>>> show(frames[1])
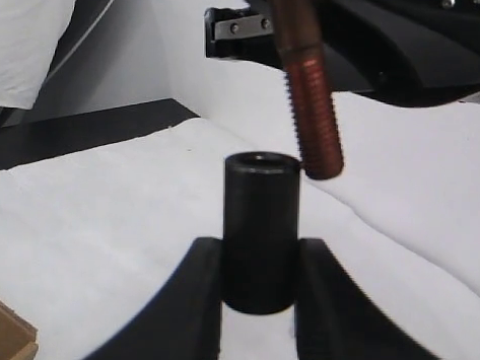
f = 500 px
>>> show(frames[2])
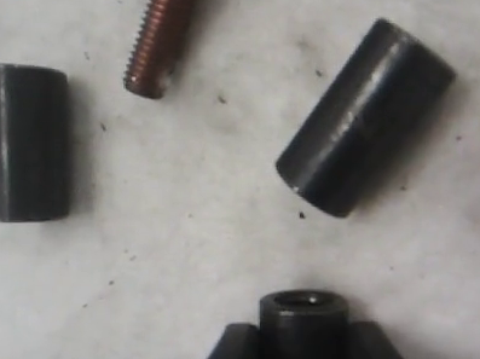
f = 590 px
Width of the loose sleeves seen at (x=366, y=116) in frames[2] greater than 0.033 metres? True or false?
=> False
